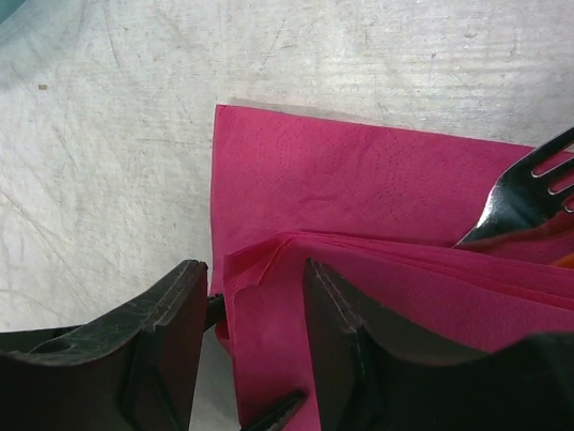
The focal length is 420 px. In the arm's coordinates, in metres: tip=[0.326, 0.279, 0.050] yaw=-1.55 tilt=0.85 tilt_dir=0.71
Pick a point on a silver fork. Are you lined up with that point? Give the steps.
Silver fork: at (522, 202)
Where the gripper would land if lowered straight down: (292, 241)
Gap right in the picture ≈ 0.078 m
Gap up in the picture ≈ 0.024 m
Picture right, in the arm's axes = (cos(yaw), sin(yaw)) = (cos(-1.55), sin(-1.55)) = (0.021, -1.000)
Picture up, in the arm's axes = (-sin(yaw), cos(yaw)) = (1.000, 0.021)
Move = gap right × picture right + gap up × picture up = 0.078 × (0.021, -1.000) + 0.024 × (1.000, 0.021) = (0.026, -0.077) m
Goal = tip + move = (0.326, 0.279) + (0.026, -0.077) = (0.352, 0.202) m
Length of the move = √(0.026² + (-0.077)²) = 0.081 m
Lined up (within 0.02 m)? 0.081 ≥ 0.02, so no
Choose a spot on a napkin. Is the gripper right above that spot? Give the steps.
Napkin: at (375, 202)
Where the gripper would land if lowered straight down: (292, 241)
Gap right in the picture ≈ 0.029 m
Gap up in the picture ≈ 0.017 m
Picture right, in the arm's axes = (cos(yaw), sin(yaw)) = (cos(-1.55), sin(-1.55)) = (0.021, -1.000)
Picture up, in the arm's axes = (-sin(yaw), cos(yaw)) = (1.000, 0.021)
Move = gap right × picture right + gap up × picture up = 0.029 × (0.021, -1.000) + 0.017 × (1.000, 0.021) = (0.018, -0.029) m
Goal = tip + move = (0.326, 0.279) + (0.018, -0.029) = (0.344, 0.250) m
Length of the move = √(0.018² + (-0.029)²) = 0.034 m
Lined up (within 0.02 m)? 0.034 ≥ 0.02, so no
